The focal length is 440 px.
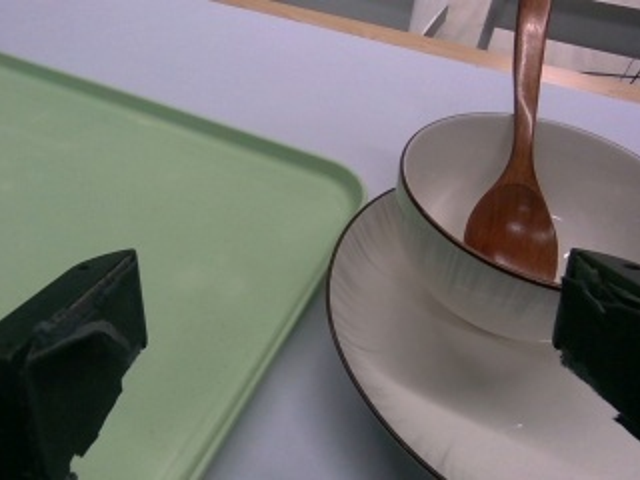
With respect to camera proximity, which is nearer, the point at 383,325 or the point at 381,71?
the point at 383,325

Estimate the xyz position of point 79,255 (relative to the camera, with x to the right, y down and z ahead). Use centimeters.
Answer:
(-12.7, 0.8, 22.5)

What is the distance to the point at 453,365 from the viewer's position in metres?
0.191

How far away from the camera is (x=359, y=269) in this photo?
0.691 feet

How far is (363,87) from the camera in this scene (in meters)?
0.379

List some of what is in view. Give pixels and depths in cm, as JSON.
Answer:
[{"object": "spoon", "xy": [515, 201], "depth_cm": 20.0}]

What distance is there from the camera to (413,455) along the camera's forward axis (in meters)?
0.139

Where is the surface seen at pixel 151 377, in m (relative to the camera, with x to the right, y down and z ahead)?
(-0.072, 0.058, 0.182)

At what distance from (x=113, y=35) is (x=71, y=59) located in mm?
61

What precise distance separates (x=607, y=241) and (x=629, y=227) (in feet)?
0.034

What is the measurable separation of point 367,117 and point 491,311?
0.226 meters

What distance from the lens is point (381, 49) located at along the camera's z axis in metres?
0.437

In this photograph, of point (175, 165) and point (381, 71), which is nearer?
point (175, 165)

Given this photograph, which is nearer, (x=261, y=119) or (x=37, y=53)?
(x=261, y=119)

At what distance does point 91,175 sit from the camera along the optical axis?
27.0 cm

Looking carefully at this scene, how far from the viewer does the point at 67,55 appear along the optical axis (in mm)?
389

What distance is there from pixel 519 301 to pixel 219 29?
1.392 feet

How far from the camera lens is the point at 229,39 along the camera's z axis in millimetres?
435
